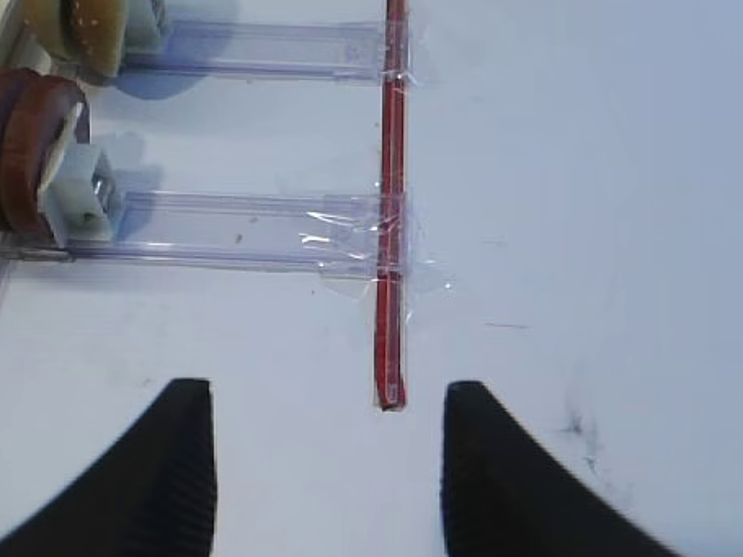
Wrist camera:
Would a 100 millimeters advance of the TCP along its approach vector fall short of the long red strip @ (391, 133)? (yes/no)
yes
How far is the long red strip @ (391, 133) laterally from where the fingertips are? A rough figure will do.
3 centimeters right
